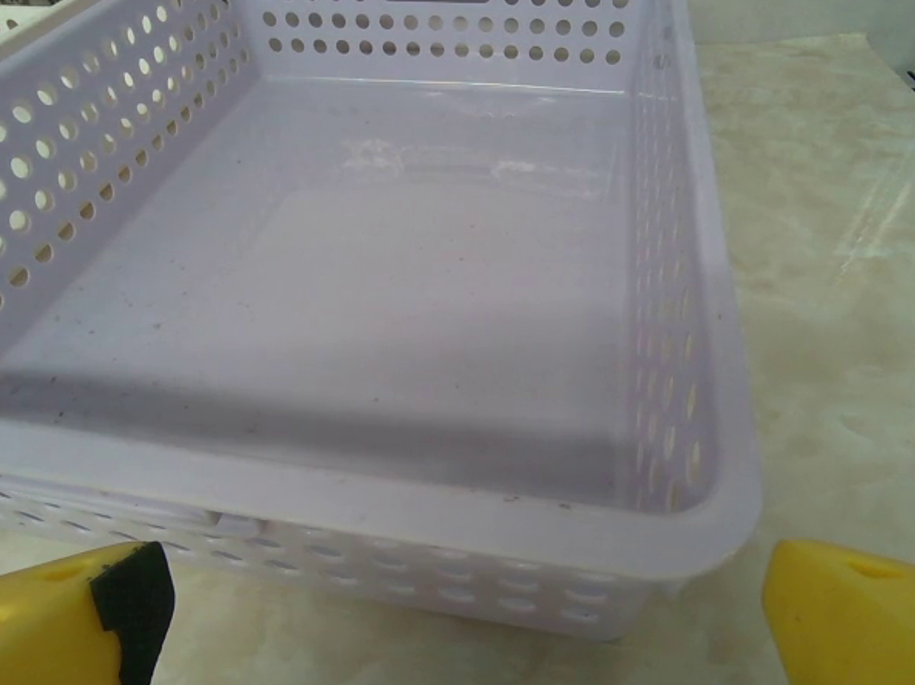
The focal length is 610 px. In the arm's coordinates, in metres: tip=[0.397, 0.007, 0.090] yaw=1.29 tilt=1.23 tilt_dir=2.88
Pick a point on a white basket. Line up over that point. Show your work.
White basket: at (360, 312)
Where the gripper would land: (468, 572)
Offset right in the picture: about -0.046 m
Offset up in the picture: about 0.139 m
Picture right, in the arm's axes = (cos(yaw), sin(yaw)) = (cos(1.29), sin(1.29)) = (0.277, 0.961)
Picture up, in the arm's axes = (-sin(yaw), cos(yaw)) = (-0.961, 0.277)
Move = offset right * picture right + offset up * picture up = -0.046 * (0.277, 0.961) + 0.139 * (-0.961, 0.277) = (-0.146, -0.006) m
Target = tip + move = (0.397, 0.007) + (-0.146, -0.006) = (0.251, 0.001) m
Distance to move = sqrt((-0.146)^2 + (-0.006)^2) = 0.146 m
Lined up to begin with (within 0.02 m)? 0.146 >= 0.02, so no
